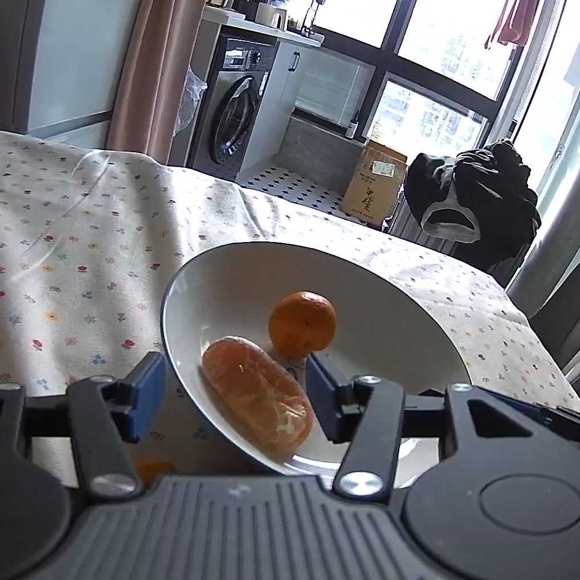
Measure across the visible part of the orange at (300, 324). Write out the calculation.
True size ≈ 4.5 cm
Endpoints: (270, 337), (334, 310)
Size in pixels = √((334 - 270)² + (337 - 310)²) = 69 px
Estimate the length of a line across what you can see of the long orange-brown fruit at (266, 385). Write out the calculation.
True size ≈ 3.7 cm
Endpoints: (233, 414), (285, 369)
Size in pixels = √((285 - 233)² + (414 - 369)²) = 69 px
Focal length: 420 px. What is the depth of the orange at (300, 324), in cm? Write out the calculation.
Depth = focal length × true size / size in pixels = 420 × 4.5 / 69 = 27.4 cm
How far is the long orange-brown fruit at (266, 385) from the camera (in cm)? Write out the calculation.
Depth = focal length × true size / size in pixels = 420 × 3.7 / 69 = 22.5 cm
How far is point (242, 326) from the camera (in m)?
0.279
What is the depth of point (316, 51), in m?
2.542
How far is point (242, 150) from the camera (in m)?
2.143
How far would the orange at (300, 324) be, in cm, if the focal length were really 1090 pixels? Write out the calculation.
Depth = focal length × true size / size in pixels = 1090 × 4.5 / 69 = 71.1 cm
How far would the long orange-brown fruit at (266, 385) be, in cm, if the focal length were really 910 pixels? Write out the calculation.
Depth = focal length × true size / size in pixels = 910 × 3.7 / 69 = 48.8 cm
